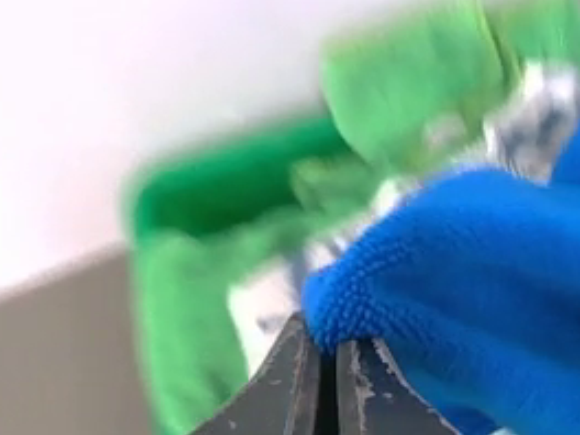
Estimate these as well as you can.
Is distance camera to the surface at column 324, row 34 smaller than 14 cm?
no
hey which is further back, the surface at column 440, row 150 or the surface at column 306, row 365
the surface at column 440, row 150
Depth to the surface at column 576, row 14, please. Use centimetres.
34.8 cm
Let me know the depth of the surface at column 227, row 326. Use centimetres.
34.1 cm
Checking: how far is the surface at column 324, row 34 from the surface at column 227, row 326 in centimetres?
12.2 cm
